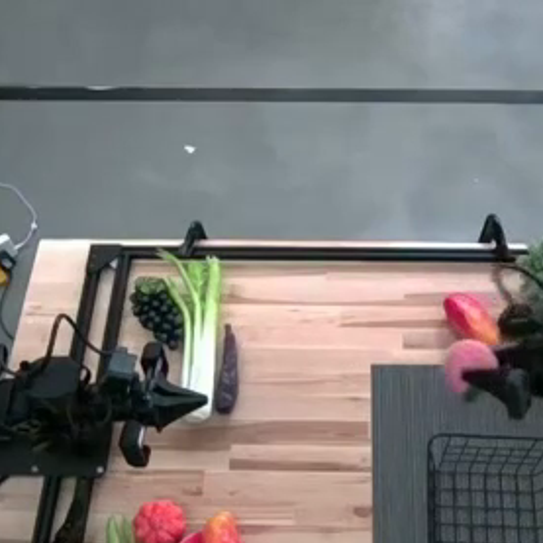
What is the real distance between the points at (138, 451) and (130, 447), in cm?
1.2
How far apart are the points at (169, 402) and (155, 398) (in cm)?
2.0
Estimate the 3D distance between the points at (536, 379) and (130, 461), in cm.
53.9
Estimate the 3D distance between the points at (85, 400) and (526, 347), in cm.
60.8
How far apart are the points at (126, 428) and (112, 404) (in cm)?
4.6
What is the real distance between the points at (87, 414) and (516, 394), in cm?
57.0
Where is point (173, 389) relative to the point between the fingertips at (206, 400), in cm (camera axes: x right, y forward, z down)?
-4.7, -0.2, -1.7
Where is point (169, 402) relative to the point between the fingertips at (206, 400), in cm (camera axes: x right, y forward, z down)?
-4.8, -2.0, 0.1
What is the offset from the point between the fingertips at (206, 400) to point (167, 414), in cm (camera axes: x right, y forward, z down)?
-5.4, -0.5, 1.9
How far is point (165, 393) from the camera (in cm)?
88.2
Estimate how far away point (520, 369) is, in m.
0.753
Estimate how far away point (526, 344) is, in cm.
85.2
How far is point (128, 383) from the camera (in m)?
0.819
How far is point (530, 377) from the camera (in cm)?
75.8
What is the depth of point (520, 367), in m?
0.758
